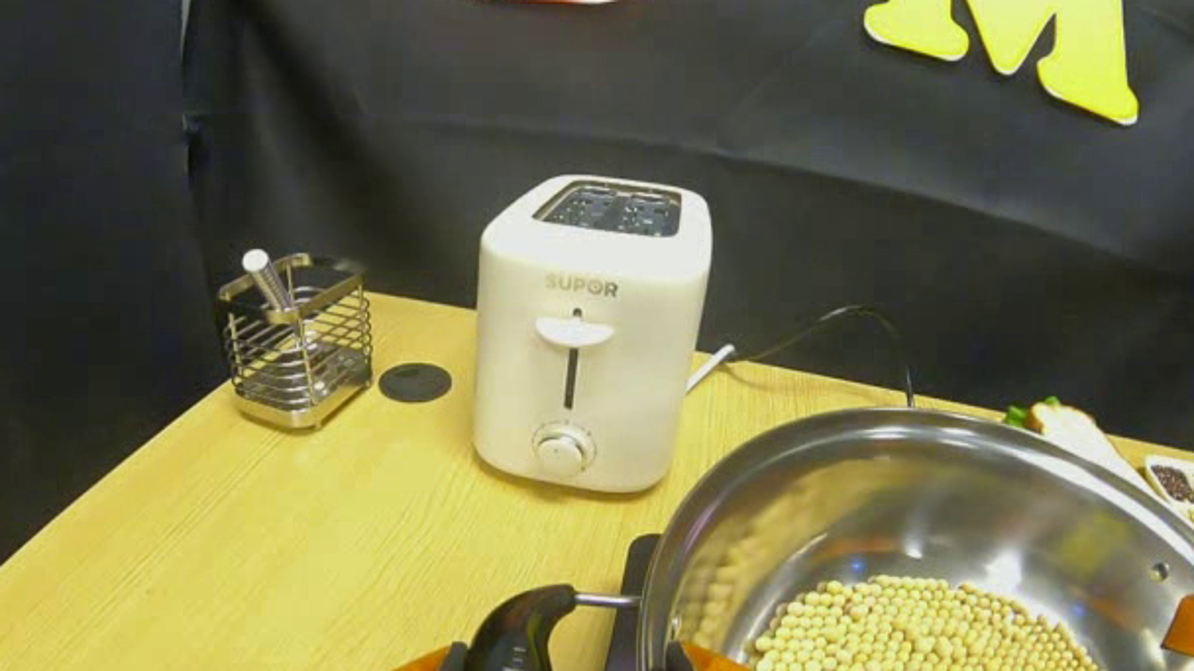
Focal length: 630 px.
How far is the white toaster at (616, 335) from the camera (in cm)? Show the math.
Actual size ≈ 11.4 cm
Edges: (479, 318), (693, 345)
Apparent size = sqrt((693 - 479)^2 + (345 - 318)^2) = 216 px
Distance from the camera = focal length * actual size / apparent size = 630 * 11.4 / 216 = 33.2 cm
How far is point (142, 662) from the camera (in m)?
0.202
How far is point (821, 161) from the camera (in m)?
0.556
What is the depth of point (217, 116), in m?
0.561
